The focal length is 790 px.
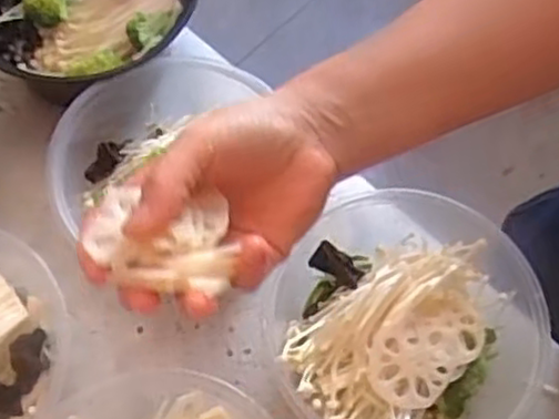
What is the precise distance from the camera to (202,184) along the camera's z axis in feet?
1.28

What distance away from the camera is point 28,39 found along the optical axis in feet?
1.89

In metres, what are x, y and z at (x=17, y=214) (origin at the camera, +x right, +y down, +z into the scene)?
(-0.189, 0.004, 0.571)

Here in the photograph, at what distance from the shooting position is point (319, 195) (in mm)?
411

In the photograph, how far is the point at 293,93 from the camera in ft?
1.35

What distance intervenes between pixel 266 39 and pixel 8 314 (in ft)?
4.28

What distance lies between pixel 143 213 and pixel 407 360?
19.8cm

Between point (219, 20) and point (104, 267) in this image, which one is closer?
point (104, 267)

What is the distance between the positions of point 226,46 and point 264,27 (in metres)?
0.10

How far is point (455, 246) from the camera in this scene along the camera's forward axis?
51.1 centimetres

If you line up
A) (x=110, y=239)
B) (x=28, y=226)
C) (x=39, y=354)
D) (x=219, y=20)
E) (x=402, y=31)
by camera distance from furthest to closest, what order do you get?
(x=219, y=20) > (x=28, y=226) > (x=39, y=354) > (x=402, y=31) > (x=110, y=239)

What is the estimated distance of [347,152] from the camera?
16.30 inches

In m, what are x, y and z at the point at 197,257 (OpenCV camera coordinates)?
(-0.038, 0.022, 0.368)

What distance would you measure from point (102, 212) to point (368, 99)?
0.15 metres

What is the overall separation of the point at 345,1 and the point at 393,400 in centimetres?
144.0

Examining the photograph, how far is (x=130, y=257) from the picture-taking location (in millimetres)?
366

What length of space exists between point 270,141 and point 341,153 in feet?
0.13

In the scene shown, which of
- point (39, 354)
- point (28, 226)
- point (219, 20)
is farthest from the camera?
point (219, 20)

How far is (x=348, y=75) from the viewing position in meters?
0.41

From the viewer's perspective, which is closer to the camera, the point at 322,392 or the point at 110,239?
the point at 110,239

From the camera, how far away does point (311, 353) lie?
475mm

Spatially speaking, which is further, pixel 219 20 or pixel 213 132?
pixel 219 20

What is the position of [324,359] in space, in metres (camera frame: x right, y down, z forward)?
(0.027, 0.090, 0.475)
